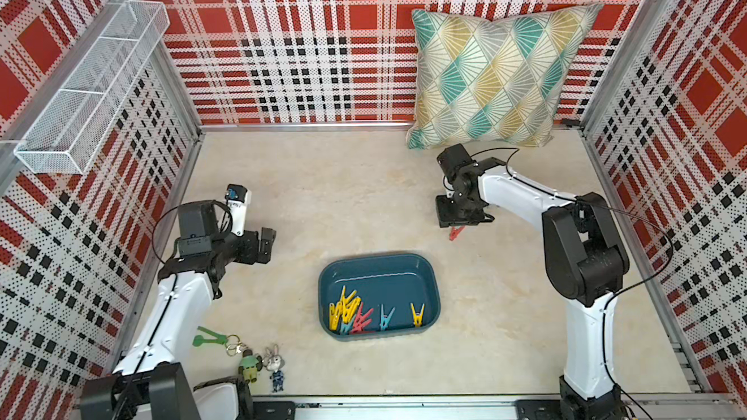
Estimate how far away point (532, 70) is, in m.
0.954
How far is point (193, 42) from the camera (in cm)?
106.7
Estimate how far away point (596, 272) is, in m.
0.563
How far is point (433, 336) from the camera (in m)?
0.856
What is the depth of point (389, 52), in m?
1.109
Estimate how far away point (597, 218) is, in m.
0.566
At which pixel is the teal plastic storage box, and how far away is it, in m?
(410, 277), 0.933 m
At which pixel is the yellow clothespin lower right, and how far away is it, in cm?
(417, 317), 86.6 cm
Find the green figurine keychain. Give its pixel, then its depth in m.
(252, 363), 0.807 m
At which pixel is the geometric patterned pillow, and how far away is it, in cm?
(498, 80), 95.6 cm
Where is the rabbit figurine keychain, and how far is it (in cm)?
(274, 363), 79.7 cm
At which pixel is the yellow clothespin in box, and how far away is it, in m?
(345, 309), 0.867 m
